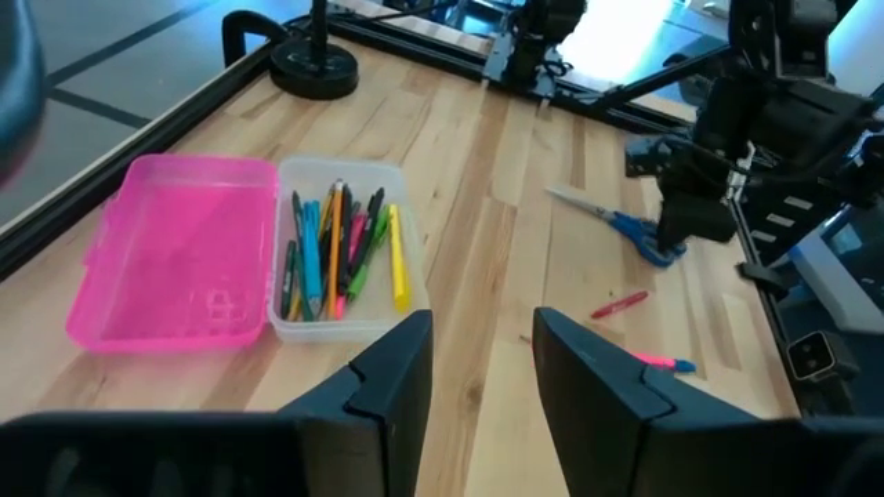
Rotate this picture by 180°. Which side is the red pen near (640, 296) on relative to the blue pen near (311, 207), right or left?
left
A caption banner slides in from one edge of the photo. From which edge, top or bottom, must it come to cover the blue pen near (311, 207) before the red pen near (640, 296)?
top
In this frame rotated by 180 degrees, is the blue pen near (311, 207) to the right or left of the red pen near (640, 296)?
right
